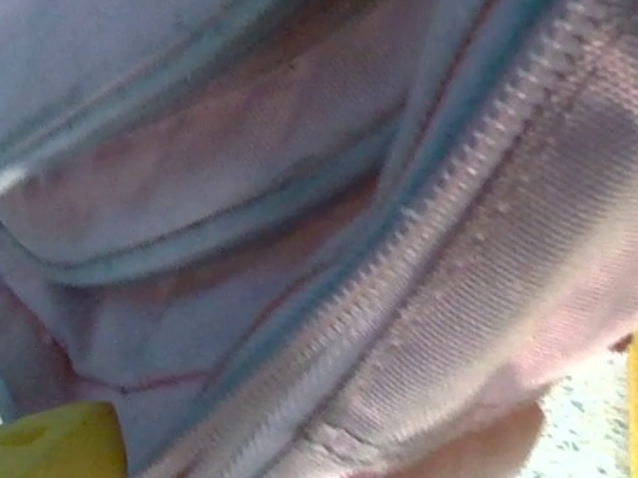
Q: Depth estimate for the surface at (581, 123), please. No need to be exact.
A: 3 inches or so.
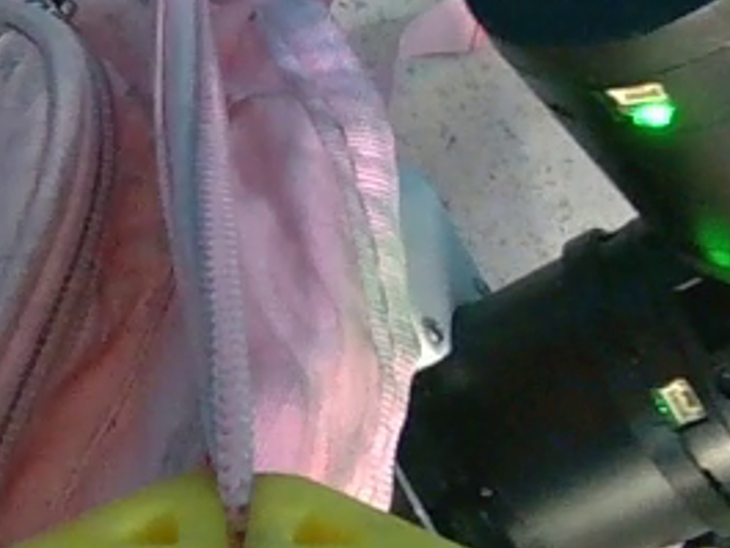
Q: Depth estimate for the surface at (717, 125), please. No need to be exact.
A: 5 inches or so.
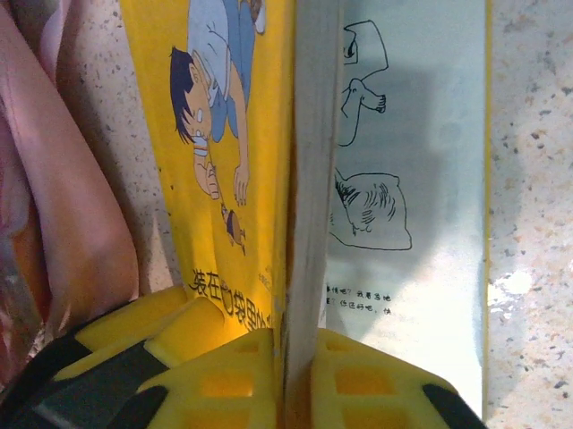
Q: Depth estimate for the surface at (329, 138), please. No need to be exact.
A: 3 inches or so.
